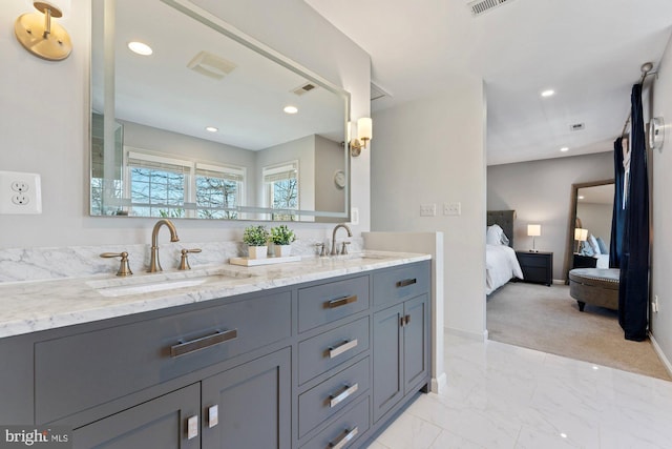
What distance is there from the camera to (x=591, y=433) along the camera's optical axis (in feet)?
5.22

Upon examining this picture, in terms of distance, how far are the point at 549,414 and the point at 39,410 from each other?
228 cm

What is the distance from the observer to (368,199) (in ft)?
8.02

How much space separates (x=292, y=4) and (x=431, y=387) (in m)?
2.60

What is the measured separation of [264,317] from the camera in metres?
0.98

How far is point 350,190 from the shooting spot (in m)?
2.26

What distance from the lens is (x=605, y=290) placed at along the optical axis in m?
3.47

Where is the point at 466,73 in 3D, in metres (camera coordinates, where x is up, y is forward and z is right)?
(1.38, 2.76, 1.20)

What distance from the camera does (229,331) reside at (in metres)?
0.88

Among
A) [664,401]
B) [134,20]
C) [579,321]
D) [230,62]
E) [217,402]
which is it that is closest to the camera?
[217,402]

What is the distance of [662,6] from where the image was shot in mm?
1929

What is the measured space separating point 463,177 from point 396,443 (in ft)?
7.76

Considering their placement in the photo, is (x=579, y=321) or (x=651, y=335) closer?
(x=651, y=335)

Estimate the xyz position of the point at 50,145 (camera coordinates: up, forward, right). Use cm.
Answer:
(26, 101, -96)

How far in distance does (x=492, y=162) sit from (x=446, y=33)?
15.9 ft

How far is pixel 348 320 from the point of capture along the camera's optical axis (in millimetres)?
1312

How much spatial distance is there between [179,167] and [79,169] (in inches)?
13.6

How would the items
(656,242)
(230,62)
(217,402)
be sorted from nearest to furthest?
(217,402)
(230,62)
(656,242)

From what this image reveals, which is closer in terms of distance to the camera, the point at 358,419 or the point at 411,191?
the point at 358,419

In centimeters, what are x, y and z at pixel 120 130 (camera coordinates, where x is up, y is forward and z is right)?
(36, 116, -83)

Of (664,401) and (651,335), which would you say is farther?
(651,335)

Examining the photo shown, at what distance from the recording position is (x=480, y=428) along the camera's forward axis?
1625 millimetres

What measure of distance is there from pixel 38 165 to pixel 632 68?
4156mm
